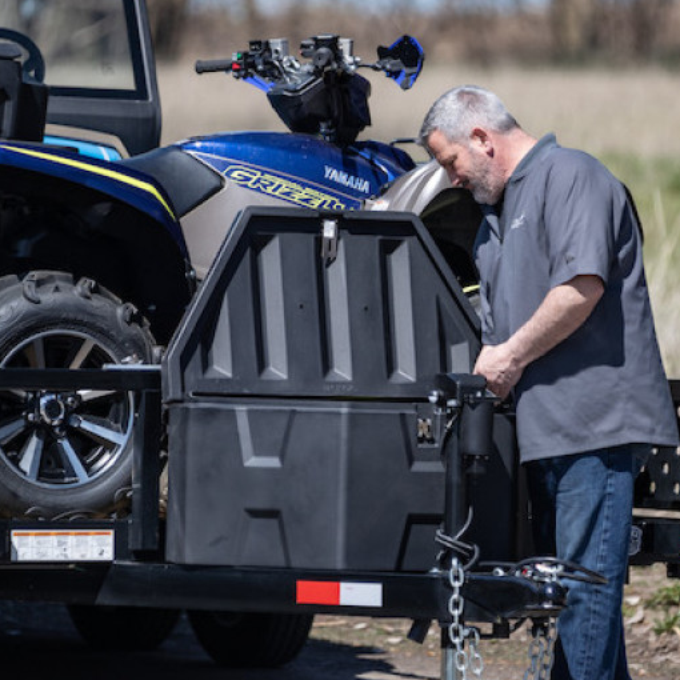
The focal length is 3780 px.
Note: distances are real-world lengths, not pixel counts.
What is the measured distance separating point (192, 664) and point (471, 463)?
5.92 meters

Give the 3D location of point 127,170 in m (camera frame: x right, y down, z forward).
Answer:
(-0.58, -0.46, 10.32)

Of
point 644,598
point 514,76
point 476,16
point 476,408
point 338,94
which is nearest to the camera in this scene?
point 476,408

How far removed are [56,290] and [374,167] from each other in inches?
67.0

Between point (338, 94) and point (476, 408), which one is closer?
point (476, 408)

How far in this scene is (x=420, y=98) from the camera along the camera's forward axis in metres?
47.2

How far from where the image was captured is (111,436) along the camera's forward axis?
387 inches

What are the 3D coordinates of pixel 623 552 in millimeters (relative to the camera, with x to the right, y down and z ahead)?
(751, 564, 10011)

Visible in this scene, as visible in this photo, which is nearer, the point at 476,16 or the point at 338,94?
the point at 338,94

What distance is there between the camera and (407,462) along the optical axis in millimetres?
9295

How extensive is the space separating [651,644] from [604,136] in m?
28.4

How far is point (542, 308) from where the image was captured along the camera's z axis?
9631mm

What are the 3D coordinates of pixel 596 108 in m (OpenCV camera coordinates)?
(3.35, -3.02, 49.28)

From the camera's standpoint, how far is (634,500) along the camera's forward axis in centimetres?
1095

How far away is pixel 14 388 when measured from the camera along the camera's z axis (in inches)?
366

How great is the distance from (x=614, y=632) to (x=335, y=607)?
1.00 metres

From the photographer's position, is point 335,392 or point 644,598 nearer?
point 335,392

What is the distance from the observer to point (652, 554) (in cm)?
1070

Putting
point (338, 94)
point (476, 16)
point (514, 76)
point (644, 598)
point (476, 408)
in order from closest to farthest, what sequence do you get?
1. point (476, 408)
2. point (338, 94)
3. point (644, 598)
4. point (514, 76)
5. point (476, 16)

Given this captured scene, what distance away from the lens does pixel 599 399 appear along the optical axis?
9833mm

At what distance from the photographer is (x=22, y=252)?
10.4 m

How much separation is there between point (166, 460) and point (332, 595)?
63 cm

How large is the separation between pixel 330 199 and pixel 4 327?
5.05 feet
